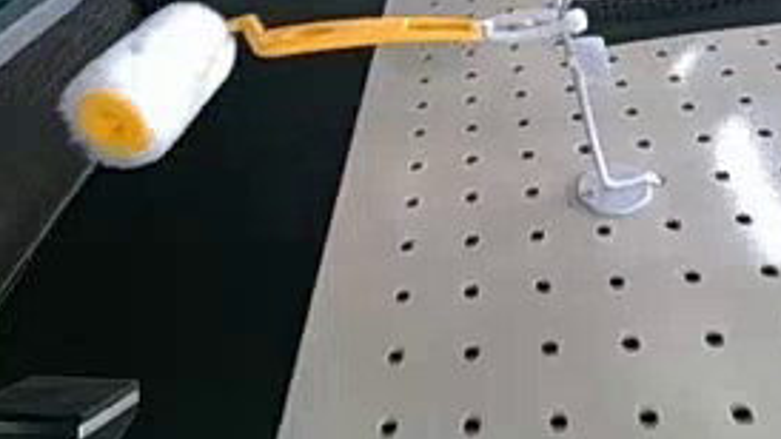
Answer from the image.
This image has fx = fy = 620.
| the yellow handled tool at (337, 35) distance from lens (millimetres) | 247 |
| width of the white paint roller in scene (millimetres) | 40 |
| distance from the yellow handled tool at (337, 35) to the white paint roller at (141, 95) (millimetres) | 77 |
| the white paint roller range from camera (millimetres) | 227 |
